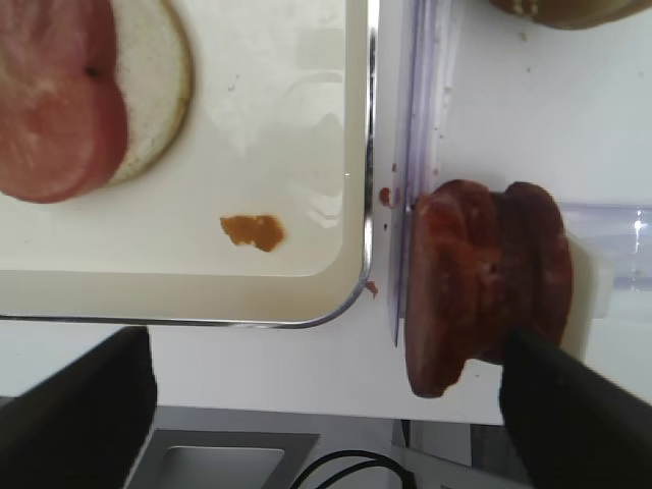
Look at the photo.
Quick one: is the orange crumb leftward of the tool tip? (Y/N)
Y.

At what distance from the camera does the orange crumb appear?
8.0 inches.

